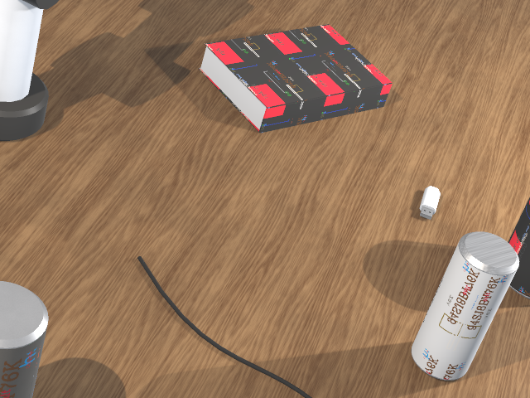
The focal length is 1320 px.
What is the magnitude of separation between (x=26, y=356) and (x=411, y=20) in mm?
894

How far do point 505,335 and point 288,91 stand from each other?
0.355 meters

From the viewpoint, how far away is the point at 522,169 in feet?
4.786

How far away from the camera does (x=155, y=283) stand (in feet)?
3.800

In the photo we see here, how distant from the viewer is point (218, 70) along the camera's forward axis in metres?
1.425

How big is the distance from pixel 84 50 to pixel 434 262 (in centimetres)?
44.3

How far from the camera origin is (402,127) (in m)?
1.464

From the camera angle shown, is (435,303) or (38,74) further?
(38,74)

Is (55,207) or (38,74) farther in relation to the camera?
(38,74)

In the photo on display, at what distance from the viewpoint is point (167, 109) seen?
4.512ft

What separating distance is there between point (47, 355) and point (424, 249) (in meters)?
0.415

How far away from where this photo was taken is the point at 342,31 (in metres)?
1.597

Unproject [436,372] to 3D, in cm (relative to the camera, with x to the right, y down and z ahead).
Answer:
(14.9, 15.1, 115.0)

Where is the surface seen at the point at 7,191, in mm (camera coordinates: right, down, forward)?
(-236, -6, 1208)

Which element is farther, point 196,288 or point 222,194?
point 222,194

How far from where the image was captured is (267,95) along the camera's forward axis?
138.3 cm

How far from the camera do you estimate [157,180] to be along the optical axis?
127.8cm

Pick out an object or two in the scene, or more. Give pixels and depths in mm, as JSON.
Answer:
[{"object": "plug", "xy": [429, 201], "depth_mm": 1347}]
